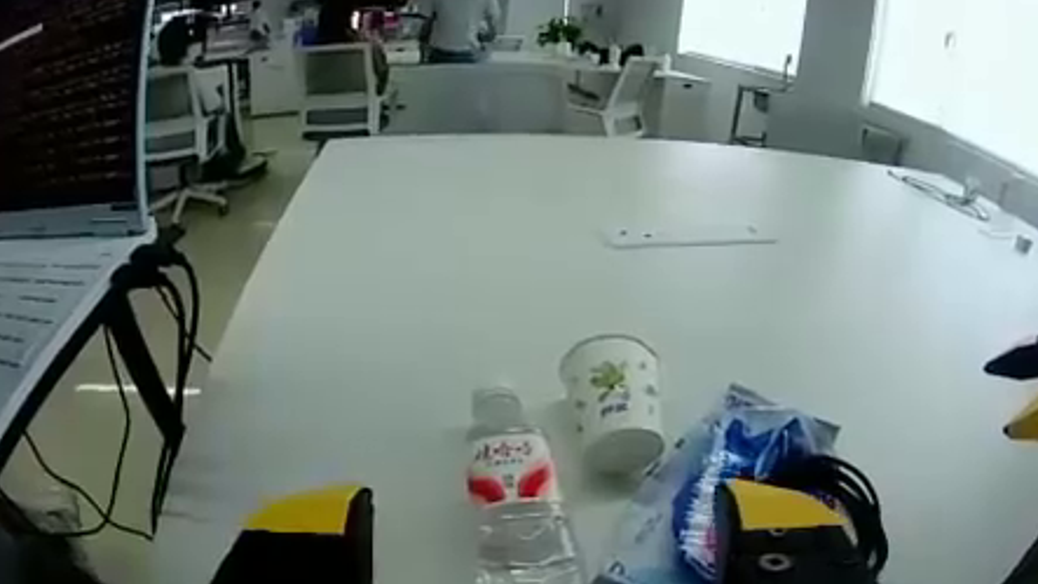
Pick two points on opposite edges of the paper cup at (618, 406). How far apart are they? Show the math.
True size: about 5.8 cm
Edge pixels: (573, 419), (659, 396)
Size in the image = sqrt((659 - 573)^2 + (419 - 396)^2) = 89 px
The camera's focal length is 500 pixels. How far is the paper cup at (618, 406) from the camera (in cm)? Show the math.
Depth = focal length * true size / size in the image = 500 * 5.8 / 89 = 32.6 cm
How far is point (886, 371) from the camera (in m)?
0.425
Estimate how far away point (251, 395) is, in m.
0.338
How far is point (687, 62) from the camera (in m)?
4.116
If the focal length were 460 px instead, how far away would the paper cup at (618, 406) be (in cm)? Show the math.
Depth = focal length * true size / size in the image = 460 * 5.8 / 89 = 30.0 cm
